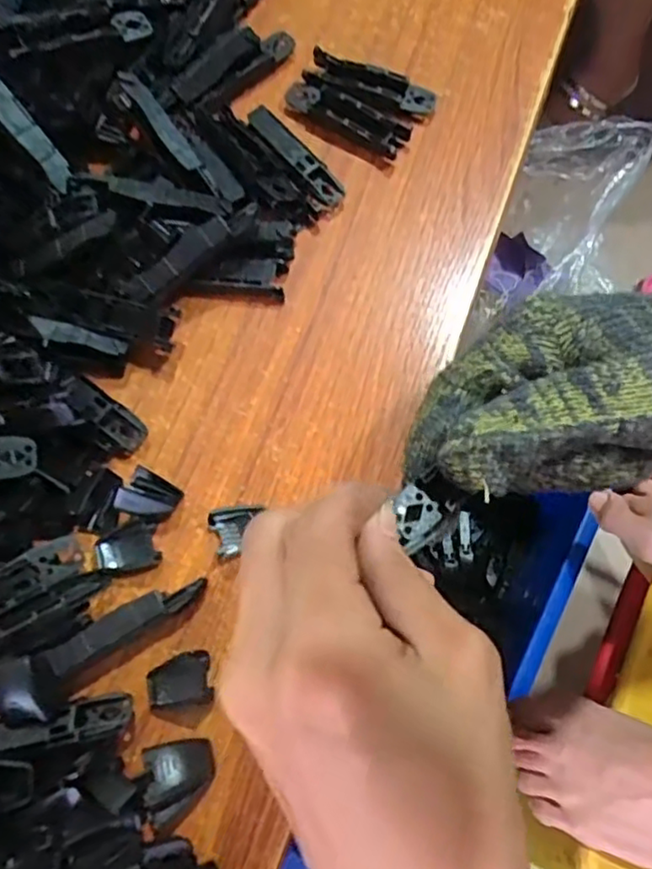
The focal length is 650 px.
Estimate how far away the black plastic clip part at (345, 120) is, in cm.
31.7
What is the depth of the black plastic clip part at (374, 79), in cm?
32.2
